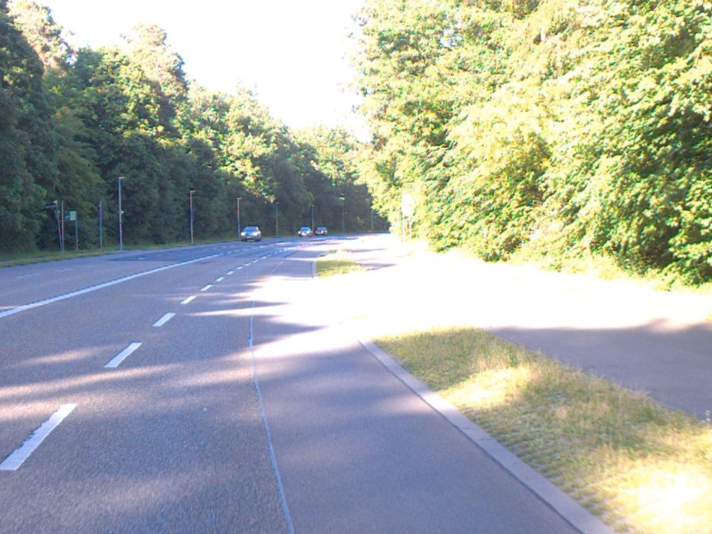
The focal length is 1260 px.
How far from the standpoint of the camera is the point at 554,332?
18.8m

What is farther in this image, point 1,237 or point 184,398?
point 1,237

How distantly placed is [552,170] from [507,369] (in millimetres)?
25382

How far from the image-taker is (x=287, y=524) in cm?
663

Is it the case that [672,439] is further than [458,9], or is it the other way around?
[458,9]

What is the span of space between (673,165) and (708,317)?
6.88 m

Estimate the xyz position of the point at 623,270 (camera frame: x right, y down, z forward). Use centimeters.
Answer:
(662, 6, 3217)

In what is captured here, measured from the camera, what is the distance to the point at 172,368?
44.7 feet

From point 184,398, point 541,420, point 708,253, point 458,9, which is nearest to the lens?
point 541,420

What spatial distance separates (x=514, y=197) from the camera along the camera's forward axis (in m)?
44.3

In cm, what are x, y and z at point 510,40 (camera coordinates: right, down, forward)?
(603, -849, 5002)

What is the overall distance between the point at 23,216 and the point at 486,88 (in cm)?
2926

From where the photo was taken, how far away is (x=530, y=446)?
365 inches

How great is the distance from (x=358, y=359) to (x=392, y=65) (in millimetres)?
43922

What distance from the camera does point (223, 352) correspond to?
617 inches

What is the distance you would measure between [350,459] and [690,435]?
2687mm

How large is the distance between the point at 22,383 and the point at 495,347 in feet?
20.6

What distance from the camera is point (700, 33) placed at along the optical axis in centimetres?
2065

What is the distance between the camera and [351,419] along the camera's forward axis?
10.3m

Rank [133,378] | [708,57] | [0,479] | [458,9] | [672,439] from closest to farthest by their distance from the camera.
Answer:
[0,479], [672,439], [133,378], [708,57], [458,9]

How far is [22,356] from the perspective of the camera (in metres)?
14.6

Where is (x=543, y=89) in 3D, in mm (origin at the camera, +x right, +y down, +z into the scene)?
(6187, -5623, 42339)

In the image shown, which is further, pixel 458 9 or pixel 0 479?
pixel 458 9
